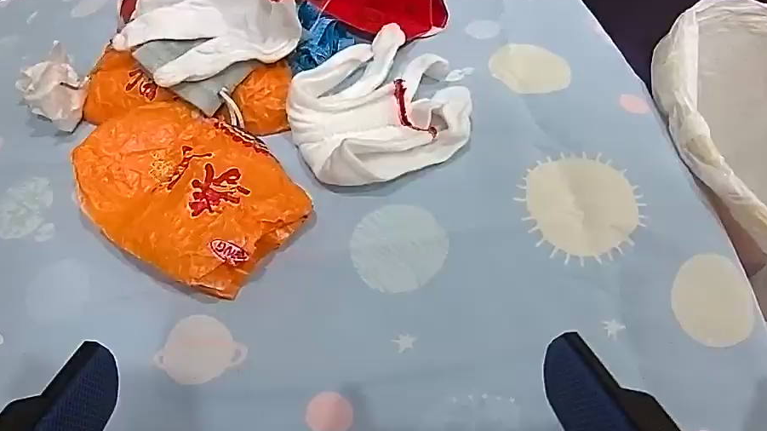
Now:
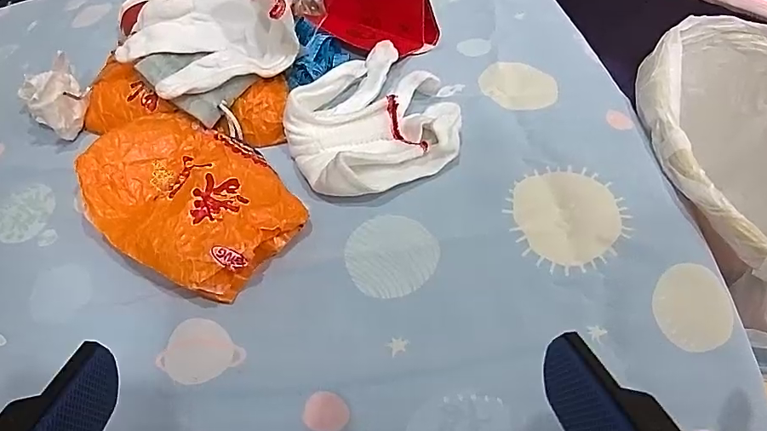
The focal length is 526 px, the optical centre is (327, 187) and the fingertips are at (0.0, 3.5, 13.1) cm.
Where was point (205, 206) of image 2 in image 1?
[205, 198]
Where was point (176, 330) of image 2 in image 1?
[175, 328]
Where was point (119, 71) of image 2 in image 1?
[118, 60]
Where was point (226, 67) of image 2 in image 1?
[227, 53]
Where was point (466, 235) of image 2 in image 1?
[476, 226]
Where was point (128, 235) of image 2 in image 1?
[126, 229]
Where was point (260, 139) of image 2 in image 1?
[263, 126]
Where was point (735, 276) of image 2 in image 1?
[756, 267]
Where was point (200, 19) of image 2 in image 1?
[199, 4]
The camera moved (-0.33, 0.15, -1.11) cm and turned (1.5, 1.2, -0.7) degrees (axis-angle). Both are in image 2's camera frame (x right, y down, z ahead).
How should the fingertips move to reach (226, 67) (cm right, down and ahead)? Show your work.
Match in image 1: (227, 53)
Lens distortion: small
Without the rotation = (227, 53) rotated by (-1.5, -1.2, 0.7) degrees = (218, 66)
Disparity in x = 218 - 226 = -8 px, too small to triangulate
Depth by eye ≈ 29.8 cm
Right of the camera ≈ -5.9 cm
Down from the camera ≈ -7.0 cm
Offset = (right, down, depth) - fingertips = (-5.9, -7.0, 29.8) - (0.0, 3.5, 13.1) = (-5.9, -10.5, 16.7) cm
Between the fingers? no
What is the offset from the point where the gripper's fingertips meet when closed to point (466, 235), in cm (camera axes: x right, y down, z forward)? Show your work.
Match in image 1: (476, 226)
Lens distortion: small
Without the rotation = (476, 226) rotated by (-1.5, -1.2, 0.7) degrees = (464, 241)
Disparity in y = 241 - 235 = 6 px, too small to triangulate
Depth by eye ≈ 25.6 cm
Right of the camera ≈ 7.0 cm
Down from the camera ≈ 2.4 cm
Offset = (right, down, depth) - fingertips = (7.0, 2.4, 25.6) - (0.0, 3.5, 13.1) = (7.0, -1.1, 12.5) cm
Between the fingers? no
